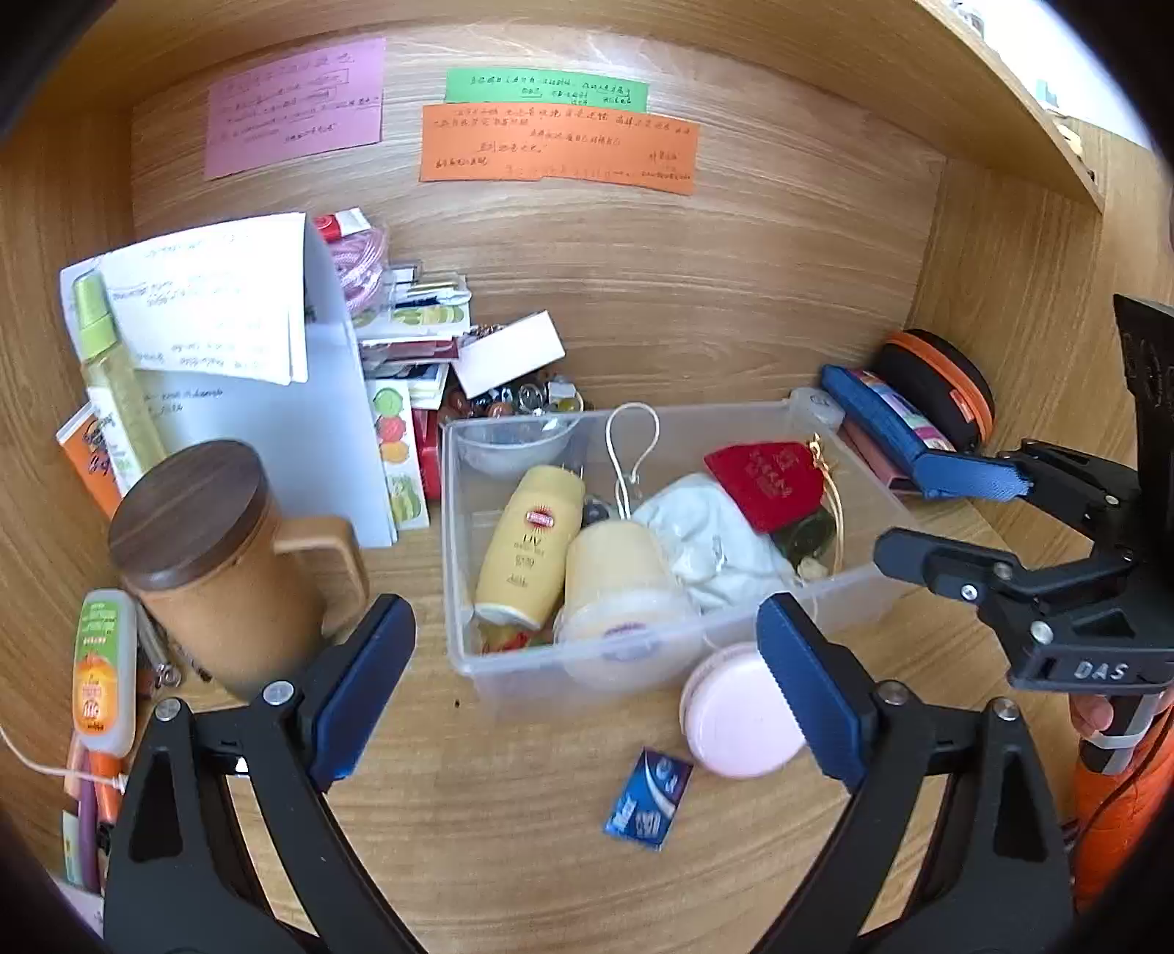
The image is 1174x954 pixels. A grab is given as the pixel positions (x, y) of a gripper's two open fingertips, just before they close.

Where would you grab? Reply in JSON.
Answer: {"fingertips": [[596, 812], [680, 834]]}

